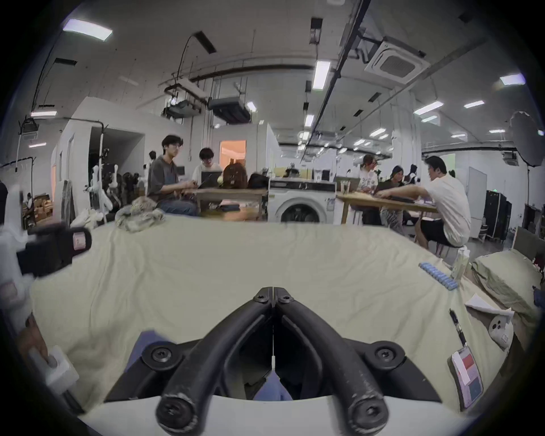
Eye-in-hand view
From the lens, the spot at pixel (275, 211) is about 1.413m away.
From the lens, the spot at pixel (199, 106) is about 4.703m away.
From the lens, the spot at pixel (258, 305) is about 0.083m away.
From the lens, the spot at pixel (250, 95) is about 5.606m away.
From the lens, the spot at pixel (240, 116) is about 5.079m away.
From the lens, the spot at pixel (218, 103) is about 4.161m away.
